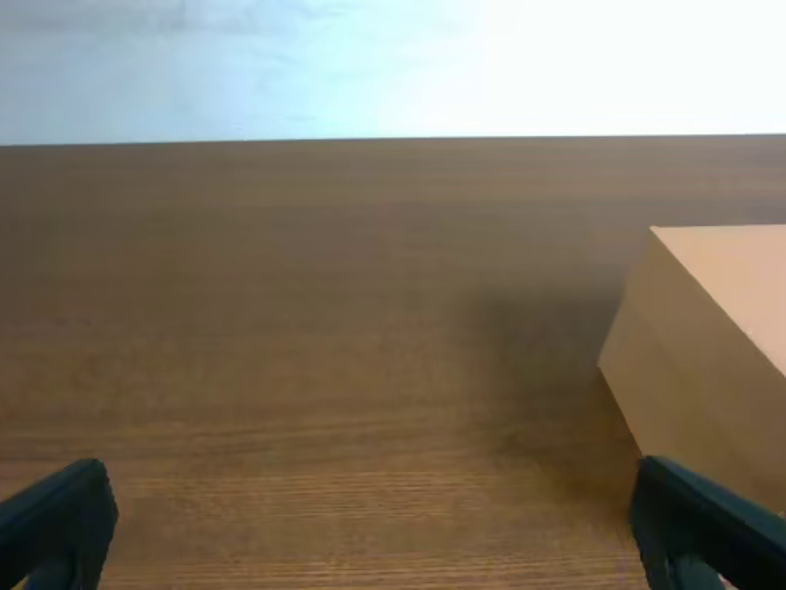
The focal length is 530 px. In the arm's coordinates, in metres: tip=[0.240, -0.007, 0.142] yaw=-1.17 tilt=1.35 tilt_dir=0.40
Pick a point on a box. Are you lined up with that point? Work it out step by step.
Box: pixel (750, 354)
Where the gripper would land, going straight down: below the image
Error right in the image ≈ 0.143 m
Error up in the image ≈ 0.091 m
Image right, in the arm's axes = (cos(yaw), sin(yaw)) = (cos(-1.17), sin(-1.17)) = (0.390, -0.921)
Image up, in the arm's axes = (-sin(yaw), cos(yaw)) = (0.921, 0.390)
Move = error right · image right + error up · image up = 0.143 · (0.390, -0.921) + 0.091 · (0.921, 0.390) = (0.140, -0.096) m
Goal = tip + move = (0.240, -0.007) + (0.140, -0.096) = (0.380, -0.103) m
Distance to move = √(0.140² + (-0.096)²) = 0.170 m
Lined up (within 0.02 m)? 0.170 ≥ 0.02, so no
